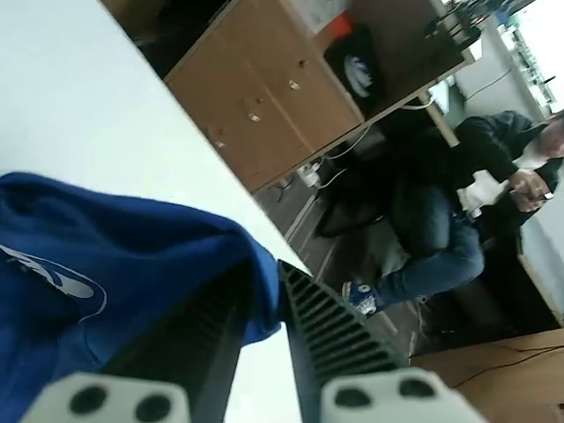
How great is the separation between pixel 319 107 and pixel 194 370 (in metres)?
1.447

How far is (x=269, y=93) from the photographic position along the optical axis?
1524 millimetres

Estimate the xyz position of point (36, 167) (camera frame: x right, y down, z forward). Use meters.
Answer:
(-0.233, -0.040, 0.365)

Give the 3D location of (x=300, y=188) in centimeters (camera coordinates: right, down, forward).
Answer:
(4.8, -12.8, 213.2)

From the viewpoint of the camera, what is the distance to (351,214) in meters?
2.303

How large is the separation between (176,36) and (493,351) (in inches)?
83.08

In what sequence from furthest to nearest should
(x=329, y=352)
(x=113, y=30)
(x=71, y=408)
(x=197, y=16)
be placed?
(x=197, y=16)
(x=113, y=30)
(x=329, y=352)
(x=71, y=408)

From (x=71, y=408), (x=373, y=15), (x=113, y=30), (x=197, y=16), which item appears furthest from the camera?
(x=197, y=16)

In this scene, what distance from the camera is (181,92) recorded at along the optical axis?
1666 mm

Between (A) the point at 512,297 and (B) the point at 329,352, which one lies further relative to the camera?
(A) the point at 512,297

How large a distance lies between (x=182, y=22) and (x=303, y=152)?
3.359 feet

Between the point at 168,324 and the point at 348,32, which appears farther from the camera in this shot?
the point at 348,32

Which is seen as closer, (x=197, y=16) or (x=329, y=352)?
(x=329, y=352)

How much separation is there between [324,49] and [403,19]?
29.0 centimetres

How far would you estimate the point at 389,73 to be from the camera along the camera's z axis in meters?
1.522

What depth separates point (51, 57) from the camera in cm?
42.1

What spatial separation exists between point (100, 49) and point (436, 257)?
1.421 metres

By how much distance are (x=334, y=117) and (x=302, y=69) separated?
205 mm

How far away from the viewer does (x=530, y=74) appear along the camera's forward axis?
240.4cm

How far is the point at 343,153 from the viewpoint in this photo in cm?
226.8

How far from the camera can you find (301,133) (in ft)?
5.093

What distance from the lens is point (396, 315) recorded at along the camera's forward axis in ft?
7.192

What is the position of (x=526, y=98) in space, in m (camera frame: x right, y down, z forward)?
(1.443, -0.697, 2.444)
